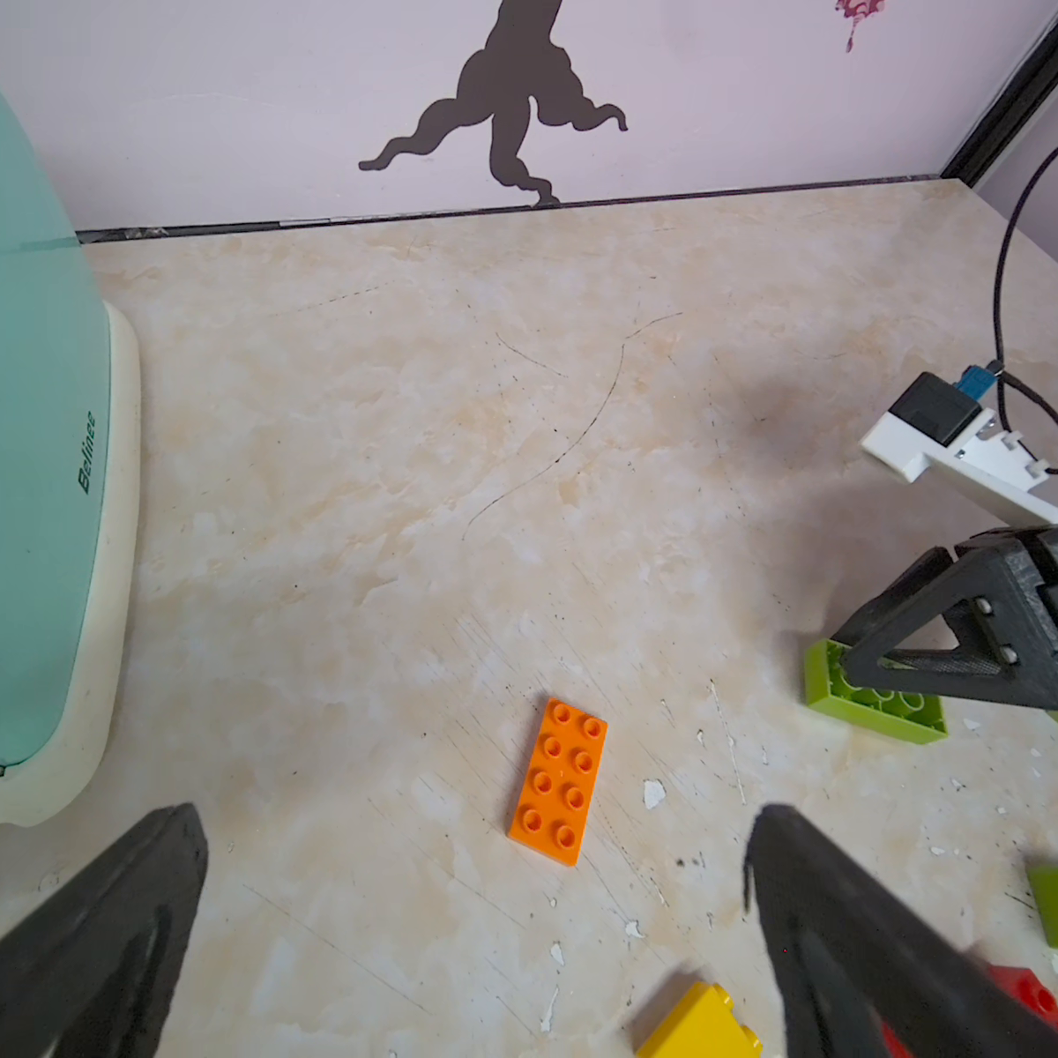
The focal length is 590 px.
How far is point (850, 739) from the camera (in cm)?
31.9
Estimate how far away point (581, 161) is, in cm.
56.2
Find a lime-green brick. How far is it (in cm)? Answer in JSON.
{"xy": [901, 714], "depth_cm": 31.5}
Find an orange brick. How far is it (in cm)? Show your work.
Location: (548, 824)
Edge pixels: (528, 772), (594, 791)
Apparent size = sqrt((594 - 528)**2 + (791 - 772)**2) = 69 px
True size ~ 3.3 cm
Depth = focal length * true size / apparent size = 590 * 3.3 / 69 = 28.2 cm
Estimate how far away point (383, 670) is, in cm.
30.4
